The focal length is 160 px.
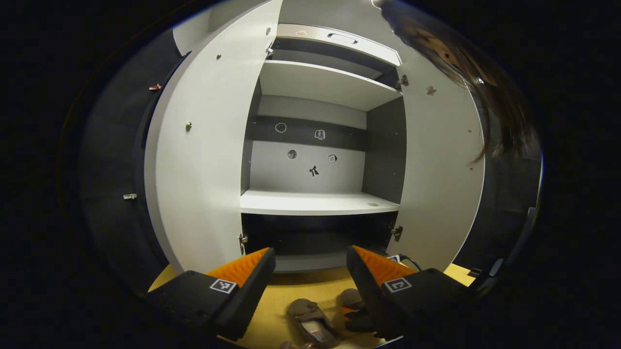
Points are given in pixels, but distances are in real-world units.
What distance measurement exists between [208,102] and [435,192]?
19.34 inches

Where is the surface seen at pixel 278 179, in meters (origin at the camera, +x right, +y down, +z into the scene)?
(-0.128, 0.007, 0.606)

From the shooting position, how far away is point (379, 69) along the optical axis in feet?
1.495

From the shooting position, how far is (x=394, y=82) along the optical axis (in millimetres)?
434

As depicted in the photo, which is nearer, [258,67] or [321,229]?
[258,67]

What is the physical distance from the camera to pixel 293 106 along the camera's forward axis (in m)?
0.580

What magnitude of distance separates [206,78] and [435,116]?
493 mm

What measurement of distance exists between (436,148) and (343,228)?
0.556 m

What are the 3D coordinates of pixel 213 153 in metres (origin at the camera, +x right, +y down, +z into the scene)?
(-0.125, -0.035, 0.170)

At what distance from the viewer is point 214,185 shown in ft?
0.593

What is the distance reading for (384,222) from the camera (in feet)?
1.633

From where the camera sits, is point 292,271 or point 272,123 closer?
point 292,271

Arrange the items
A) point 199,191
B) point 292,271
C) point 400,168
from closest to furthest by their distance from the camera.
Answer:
1. point 199,191
2. point 292,271
3. point 400,168

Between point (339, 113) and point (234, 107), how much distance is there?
1.705ft

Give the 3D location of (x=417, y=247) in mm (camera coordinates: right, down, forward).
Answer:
(309, 231, 325)

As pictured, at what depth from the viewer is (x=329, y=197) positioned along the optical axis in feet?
1.753

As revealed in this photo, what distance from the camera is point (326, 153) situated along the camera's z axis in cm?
63.2

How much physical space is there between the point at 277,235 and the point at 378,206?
0.415 m

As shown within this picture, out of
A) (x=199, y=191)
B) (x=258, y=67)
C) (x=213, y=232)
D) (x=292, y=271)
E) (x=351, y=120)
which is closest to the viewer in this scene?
(x=199, y=191)

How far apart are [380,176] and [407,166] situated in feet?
0.517

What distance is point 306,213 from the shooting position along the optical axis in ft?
1.220

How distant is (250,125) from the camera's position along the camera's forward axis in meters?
0.450
